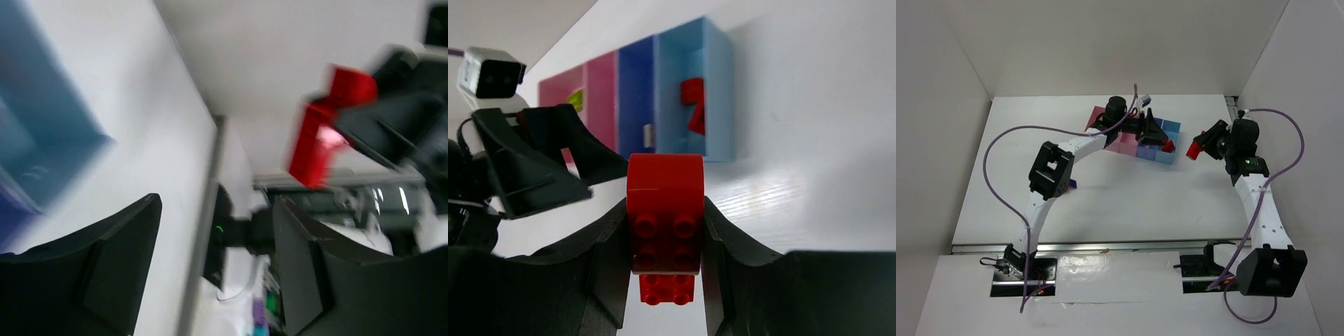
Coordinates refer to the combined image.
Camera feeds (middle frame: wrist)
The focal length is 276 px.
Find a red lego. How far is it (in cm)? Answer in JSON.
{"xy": [692, 90], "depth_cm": 37.5}
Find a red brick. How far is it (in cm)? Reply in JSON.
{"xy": [665, 182], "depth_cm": 11.2}
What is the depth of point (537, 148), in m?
0.277
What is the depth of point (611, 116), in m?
0.475
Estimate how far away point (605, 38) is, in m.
0.523
